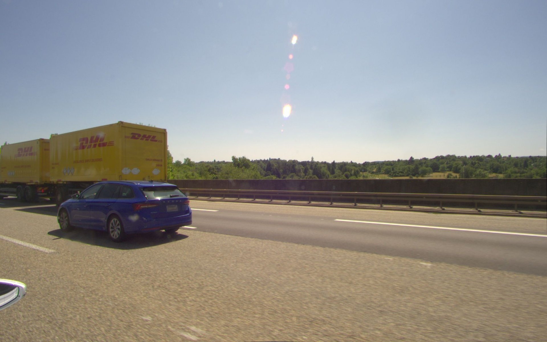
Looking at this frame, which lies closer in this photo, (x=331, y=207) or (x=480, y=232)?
(x=480, y=232)

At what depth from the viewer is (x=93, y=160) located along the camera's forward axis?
1388cm

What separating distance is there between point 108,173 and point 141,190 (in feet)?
27.0

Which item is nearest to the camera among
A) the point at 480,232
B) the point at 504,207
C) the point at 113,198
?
the point at 113,198

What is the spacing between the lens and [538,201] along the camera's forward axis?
36.0 ft

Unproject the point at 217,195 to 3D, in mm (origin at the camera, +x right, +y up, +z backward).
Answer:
(-4329, -1437, -21437)

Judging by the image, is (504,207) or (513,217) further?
(504,207)

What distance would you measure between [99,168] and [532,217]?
1869cm

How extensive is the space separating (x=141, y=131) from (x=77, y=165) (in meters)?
4.62

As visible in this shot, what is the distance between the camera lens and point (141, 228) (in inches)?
247

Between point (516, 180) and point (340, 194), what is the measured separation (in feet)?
25.0

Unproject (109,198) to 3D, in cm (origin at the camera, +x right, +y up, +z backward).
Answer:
(-414, -54, -703)

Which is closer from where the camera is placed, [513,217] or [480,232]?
[480,232]

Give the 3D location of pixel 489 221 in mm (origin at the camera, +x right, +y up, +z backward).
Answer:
(7786, -1578, -10084)

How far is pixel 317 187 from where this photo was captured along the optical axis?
17.1 meters

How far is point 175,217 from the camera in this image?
21.8 ft

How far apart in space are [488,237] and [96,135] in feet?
53.0

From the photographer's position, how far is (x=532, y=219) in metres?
10.6

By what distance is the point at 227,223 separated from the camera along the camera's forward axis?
966 cm

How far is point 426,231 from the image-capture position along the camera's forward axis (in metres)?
8.24

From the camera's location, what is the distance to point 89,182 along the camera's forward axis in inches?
611

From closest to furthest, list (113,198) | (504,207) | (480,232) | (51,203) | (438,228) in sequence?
1. (113,198)
2. (480,232)
3. (438,228)
4. (504,207)
5. (51,203)

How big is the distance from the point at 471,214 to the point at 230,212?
1035 centimetres
